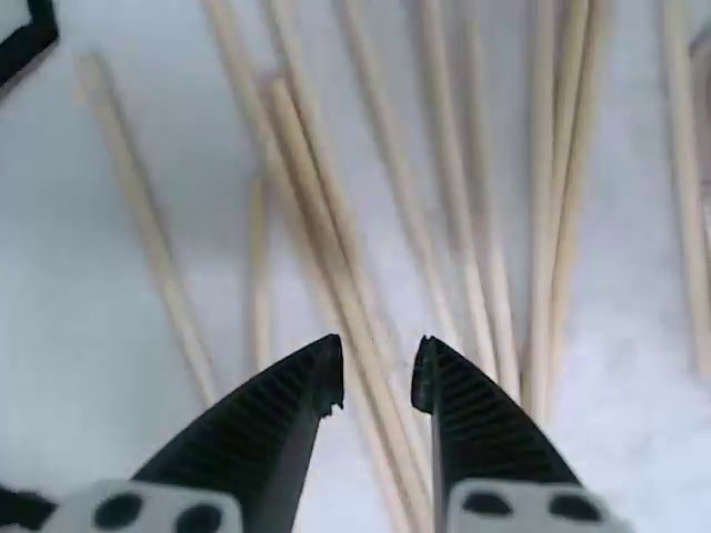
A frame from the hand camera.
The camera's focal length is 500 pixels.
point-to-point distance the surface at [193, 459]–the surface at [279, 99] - 3.7 inches.
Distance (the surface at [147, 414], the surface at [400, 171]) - 4.7 inches.
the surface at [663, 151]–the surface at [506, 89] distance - 2.0 inches.
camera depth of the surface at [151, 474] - 3.3 inches.
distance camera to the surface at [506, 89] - 5.6 inches.
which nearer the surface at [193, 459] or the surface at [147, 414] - The surface at [193, 459].
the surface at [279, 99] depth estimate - 5.4 inches.
